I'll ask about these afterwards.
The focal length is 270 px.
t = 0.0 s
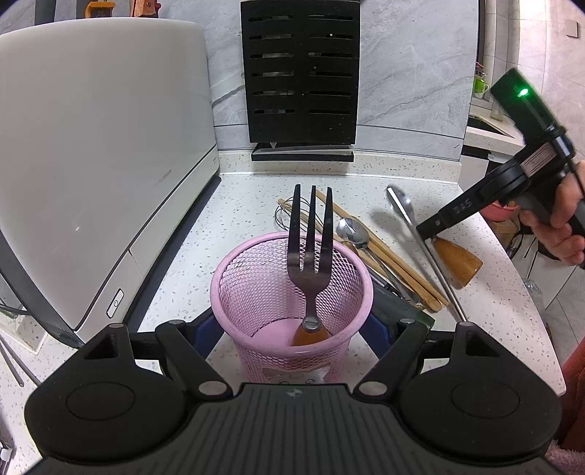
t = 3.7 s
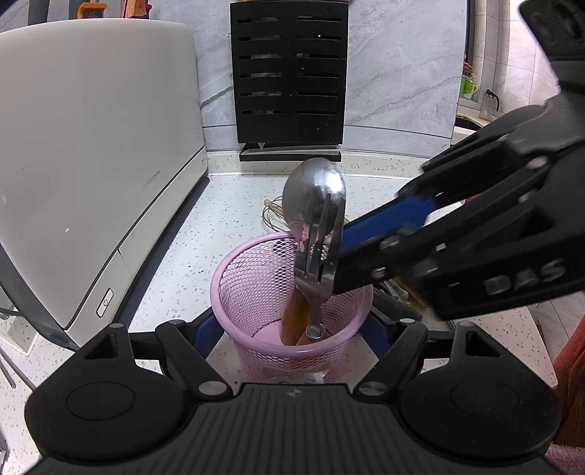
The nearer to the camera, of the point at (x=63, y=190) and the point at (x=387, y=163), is the point at (x=63, y=190).
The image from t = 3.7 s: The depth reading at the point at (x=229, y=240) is 32.3 cm.
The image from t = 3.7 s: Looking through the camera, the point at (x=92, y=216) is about 17.5 cm away.
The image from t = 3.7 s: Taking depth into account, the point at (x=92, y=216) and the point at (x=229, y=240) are 17.2 cm apart.
